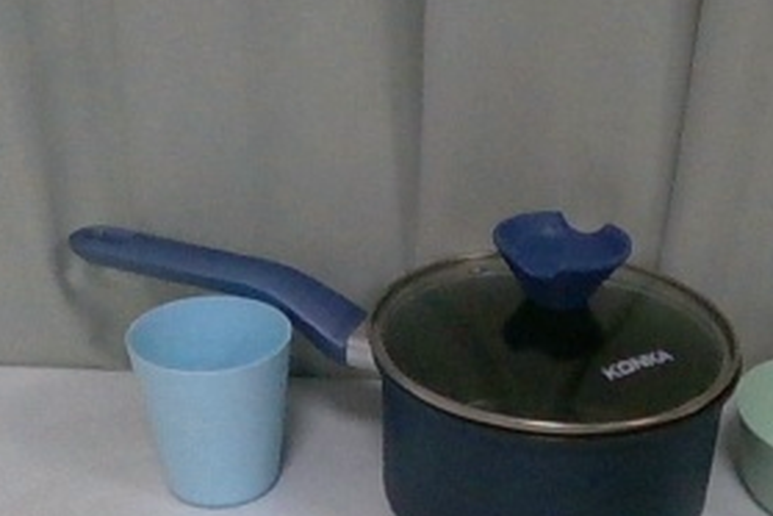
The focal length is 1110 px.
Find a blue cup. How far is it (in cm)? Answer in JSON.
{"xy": [211, 342], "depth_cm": 54.9}
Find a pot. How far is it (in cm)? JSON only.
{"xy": [549, 495], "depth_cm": 46.4}
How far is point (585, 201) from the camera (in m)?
0.56
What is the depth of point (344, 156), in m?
0.55
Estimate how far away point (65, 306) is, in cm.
61.0
